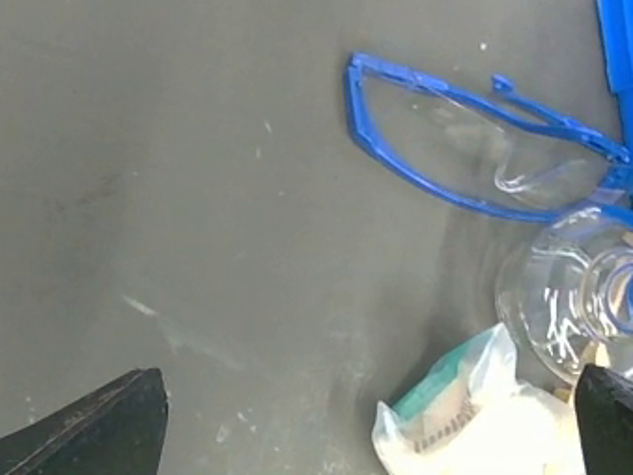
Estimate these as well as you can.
The depth of the spot at pixel (101, 229) is 28.8 centimetres.
The camera is separated from the spot at pixel (148, 331) by 29.0 centimetres.
The spot at pixel (417, 182) is at a depth of 32.7 centimetres.
The camera's distance to the spot at pixel (297, 85) comes out to 31.6 centimetres.
From the spot at pixel (148, 331) to the spot at pixel (101, 229) it is 4.4 centimetres.
From the viewpoint of this photo, the spot at pixel (167, 172) is 29.7 centimetres away.
Relative to the camera, the spot at pixel (262, 178) sits at a depth of 30.8 centimetres.
